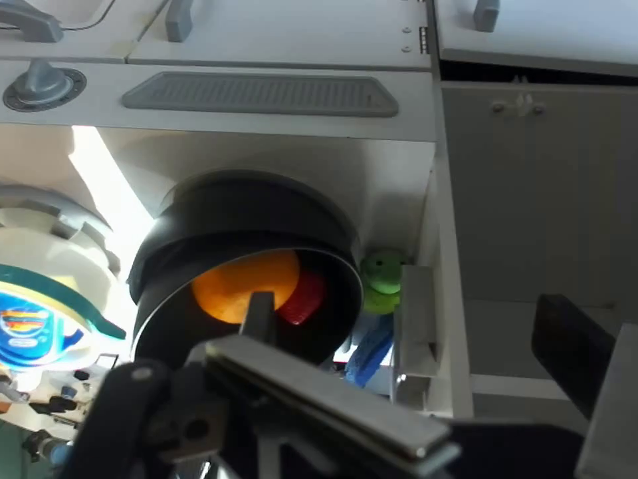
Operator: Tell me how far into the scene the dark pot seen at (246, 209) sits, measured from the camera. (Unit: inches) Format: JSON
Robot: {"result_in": 12.3}
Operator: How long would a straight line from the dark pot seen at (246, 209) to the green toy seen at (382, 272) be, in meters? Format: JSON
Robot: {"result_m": 0.121}
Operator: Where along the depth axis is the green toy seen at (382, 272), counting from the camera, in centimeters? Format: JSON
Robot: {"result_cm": 37.2}
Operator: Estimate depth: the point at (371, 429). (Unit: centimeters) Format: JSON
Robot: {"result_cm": 8.1}
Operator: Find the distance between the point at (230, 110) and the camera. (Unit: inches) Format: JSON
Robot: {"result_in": 13.1}
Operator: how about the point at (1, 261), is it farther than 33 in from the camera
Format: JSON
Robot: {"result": false}
